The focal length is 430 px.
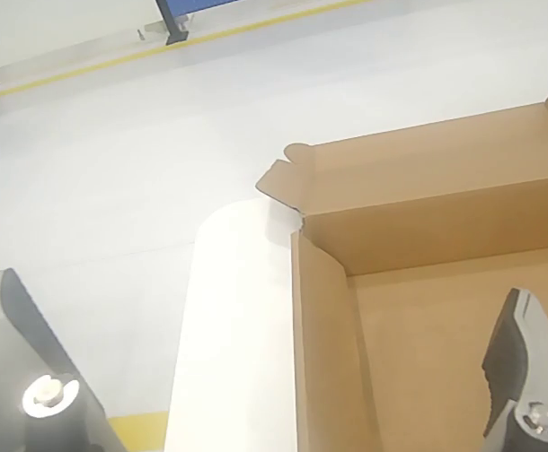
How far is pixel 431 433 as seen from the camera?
10.95 inches

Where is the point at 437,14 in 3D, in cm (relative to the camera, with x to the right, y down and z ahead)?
(89.2, -115.6, 240.2)

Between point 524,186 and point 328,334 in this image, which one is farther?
point 524,186

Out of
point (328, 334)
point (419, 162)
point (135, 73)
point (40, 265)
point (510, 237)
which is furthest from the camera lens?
point (135, 73)

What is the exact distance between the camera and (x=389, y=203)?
364 mm

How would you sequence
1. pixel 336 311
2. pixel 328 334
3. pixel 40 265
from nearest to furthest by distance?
pixel 328 334 < pixel 336 311 < pixel 40 265

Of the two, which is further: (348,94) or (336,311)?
(348,94)

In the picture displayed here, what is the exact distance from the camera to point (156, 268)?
5.161 ft

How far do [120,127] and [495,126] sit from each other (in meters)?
2.202

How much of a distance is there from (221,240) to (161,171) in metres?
1.609

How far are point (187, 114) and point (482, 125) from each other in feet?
6.412

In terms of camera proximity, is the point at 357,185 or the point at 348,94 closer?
the point at 357,185

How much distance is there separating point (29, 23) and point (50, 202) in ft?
5.716

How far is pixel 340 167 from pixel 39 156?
2.335 metres

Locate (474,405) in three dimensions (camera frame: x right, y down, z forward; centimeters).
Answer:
(14.3, 12.8, 28.5)

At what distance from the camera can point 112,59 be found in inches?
125.04

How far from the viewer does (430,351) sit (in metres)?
0.323

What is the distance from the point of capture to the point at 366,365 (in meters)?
0.327

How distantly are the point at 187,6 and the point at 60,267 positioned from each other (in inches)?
81.35

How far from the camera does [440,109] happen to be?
5.849ft

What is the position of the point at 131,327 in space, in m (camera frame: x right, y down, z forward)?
(-0.469, 0.335, 1.413)

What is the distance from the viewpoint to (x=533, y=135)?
19.38 inches

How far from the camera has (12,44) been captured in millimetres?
3202
